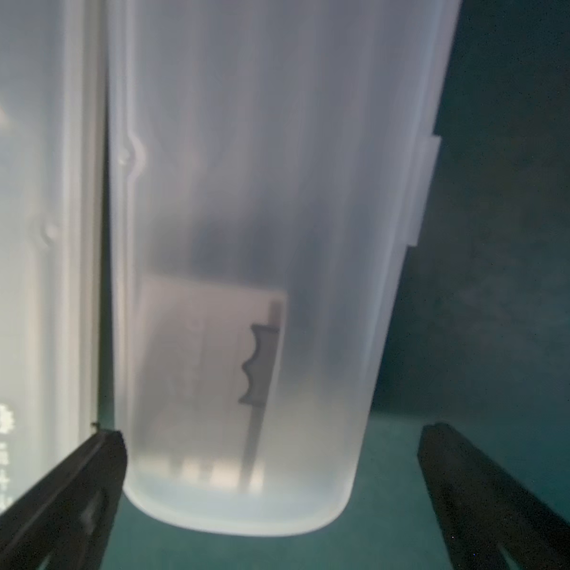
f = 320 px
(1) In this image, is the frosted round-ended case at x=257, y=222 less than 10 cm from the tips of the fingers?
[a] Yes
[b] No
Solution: [a]
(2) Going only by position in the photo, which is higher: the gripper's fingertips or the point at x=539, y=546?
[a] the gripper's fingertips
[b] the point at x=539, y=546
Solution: [a]
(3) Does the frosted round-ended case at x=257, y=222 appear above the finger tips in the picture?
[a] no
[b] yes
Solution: [b]
